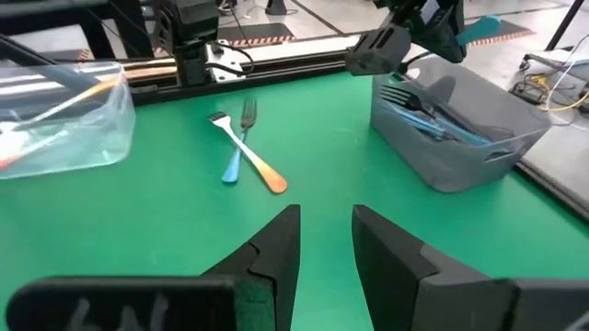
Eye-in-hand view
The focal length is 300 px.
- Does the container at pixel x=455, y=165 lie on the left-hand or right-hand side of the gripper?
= right
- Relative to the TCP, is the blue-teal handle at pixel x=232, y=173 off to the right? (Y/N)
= N
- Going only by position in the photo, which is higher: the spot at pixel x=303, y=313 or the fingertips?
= the fingertips
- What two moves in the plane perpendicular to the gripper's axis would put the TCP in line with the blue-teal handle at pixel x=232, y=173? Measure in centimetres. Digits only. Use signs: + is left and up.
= (9.7, -8.6)
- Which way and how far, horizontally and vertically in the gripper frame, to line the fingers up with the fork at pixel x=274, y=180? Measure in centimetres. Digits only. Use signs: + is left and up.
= (4.2, -9.2)
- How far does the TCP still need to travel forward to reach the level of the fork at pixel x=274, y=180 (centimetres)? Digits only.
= 24.8
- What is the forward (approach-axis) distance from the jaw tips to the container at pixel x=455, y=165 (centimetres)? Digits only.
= 22.4
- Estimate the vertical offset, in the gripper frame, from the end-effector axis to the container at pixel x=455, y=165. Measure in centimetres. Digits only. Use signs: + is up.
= -6.2
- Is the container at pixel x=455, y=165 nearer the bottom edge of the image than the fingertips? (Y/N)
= N
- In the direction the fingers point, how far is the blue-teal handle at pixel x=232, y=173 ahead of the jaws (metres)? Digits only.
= 0.258
